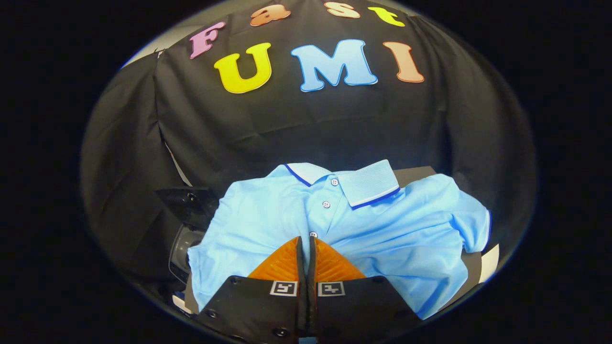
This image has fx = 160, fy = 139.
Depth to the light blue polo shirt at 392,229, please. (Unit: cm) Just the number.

14.5

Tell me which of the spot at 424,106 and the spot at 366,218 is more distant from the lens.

spot at 424,106

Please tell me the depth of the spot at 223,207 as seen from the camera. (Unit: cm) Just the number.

23.2

